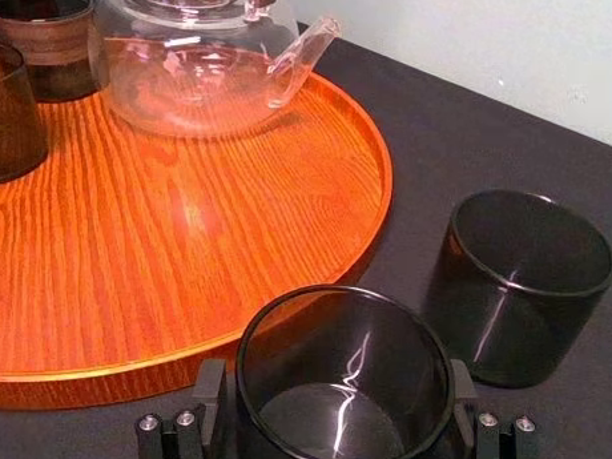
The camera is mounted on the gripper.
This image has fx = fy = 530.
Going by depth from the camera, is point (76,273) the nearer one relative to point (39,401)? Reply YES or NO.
NO.
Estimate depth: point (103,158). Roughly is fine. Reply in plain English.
323 millimetres, roughly.
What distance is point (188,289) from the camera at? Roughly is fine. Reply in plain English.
Maybe 246 millimetres.
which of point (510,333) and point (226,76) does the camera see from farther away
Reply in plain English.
point (226,76)
